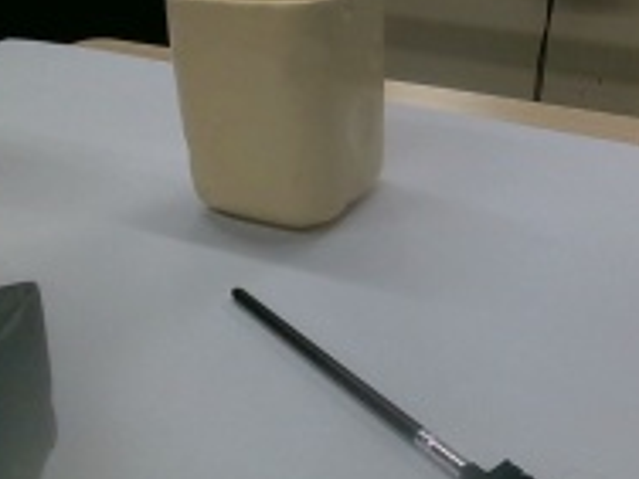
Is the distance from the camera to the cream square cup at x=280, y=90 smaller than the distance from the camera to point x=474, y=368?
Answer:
no
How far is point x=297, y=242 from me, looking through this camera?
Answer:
35.2 centimetres
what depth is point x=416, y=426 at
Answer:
23.7 centimetres
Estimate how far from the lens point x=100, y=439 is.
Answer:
24.5 centimetres
